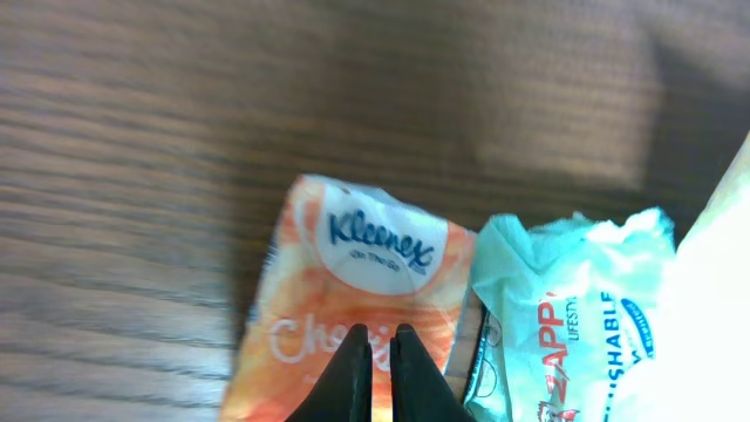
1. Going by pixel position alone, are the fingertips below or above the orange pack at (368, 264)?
below
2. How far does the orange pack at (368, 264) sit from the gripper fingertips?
~2.1 cm
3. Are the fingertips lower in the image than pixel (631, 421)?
no
